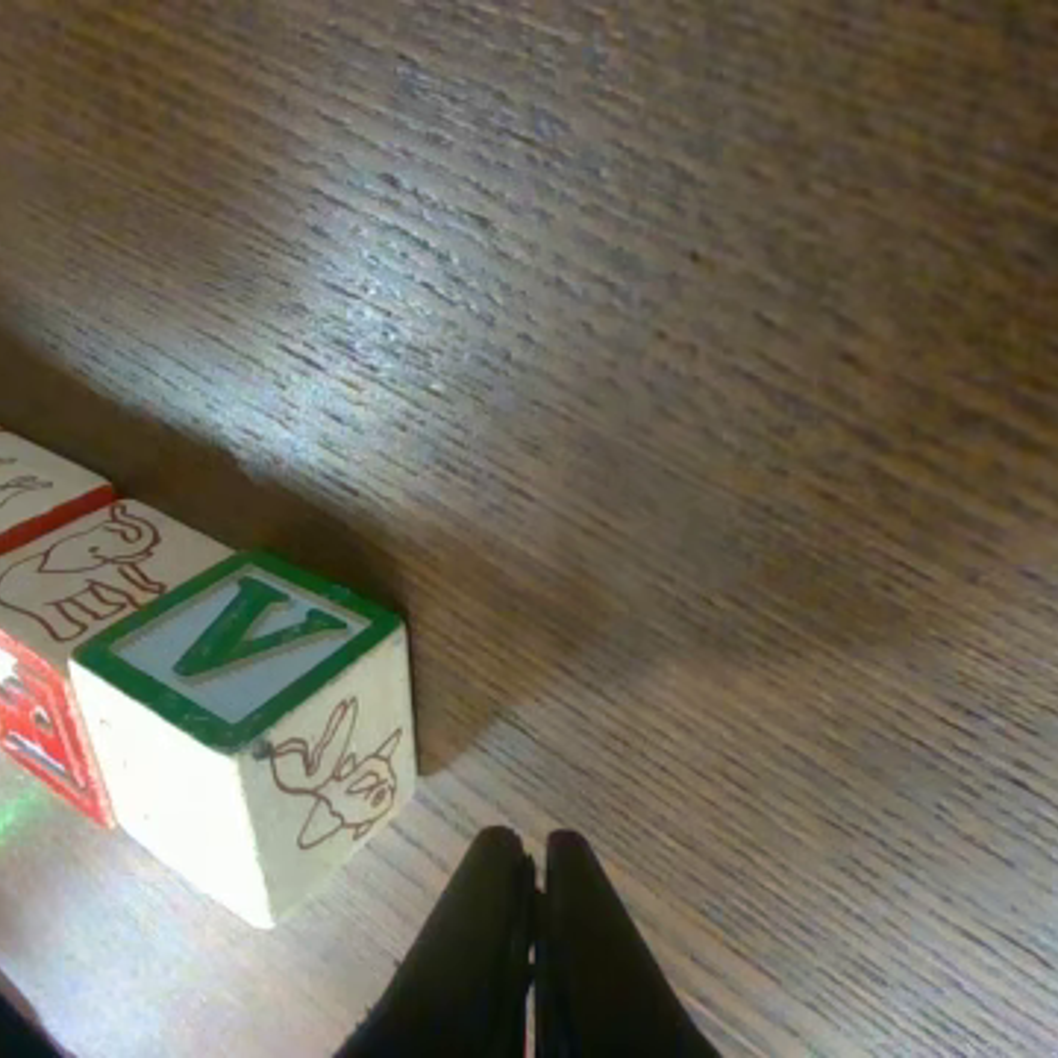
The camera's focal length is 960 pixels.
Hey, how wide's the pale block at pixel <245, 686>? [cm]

~4.3 cm.

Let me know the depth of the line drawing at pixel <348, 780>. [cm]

~11.7 cm.

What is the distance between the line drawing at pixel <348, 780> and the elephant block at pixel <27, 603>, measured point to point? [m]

~0.048 m.

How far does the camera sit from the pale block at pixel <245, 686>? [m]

~0.107 m.

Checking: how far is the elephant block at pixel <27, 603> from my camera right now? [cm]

~12.3 cm.

